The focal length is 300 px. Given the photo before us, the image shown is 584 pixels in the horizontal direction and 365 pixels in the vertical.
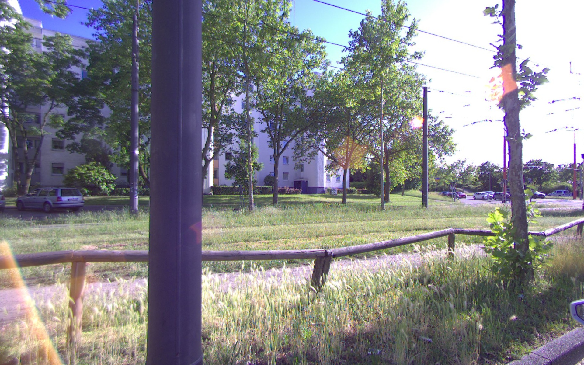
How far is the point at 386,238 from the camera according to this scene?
24.3 ft

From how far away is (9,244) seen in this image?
6791mm

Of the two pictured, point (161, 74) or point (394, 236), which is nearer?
point (161, 74)

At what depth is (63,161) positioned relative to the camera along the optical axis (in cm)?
3512

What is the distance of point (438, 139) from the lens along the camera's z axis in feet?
104

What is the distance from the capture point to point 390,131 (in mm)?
30492

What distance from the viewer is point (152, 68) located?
179 cm

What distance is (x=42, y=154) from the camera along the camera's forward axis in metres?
34.0

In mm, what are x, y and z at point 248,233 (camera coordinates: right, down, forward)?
(-1281, 1314, 8368)

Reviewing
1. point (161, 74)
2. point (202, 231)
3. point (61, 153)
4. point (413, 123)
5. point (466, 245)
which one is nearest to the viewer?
point (161, 74)

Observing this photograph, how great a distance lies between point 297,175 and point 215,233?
4671cm

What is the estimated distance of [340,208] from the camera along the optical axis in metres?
17.5

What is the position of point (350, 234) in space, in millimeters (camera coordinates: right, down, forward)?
(1603, 1363, 8584)

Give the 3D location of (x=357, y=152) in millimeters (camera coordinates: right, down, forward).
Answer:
(8404, -4142, 39832)

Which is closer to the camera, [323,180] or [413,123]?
[413,123]

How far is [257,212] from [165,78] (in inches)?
423

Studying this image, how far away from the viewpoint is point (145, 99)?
1.81 metres

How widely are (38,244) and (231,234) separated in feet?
13.8

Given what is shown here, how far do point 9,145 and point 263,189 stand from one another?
28900 mm

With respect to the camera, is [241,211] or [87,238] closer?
[87,238]

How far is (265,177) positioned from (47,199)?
32.4 meters

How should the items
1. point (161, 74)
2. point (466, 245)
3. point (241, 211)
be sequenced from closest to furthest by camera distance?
point (161, 74)
point (466, 245)
point (241, 211)

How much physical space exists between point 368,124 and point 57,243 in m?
27.8
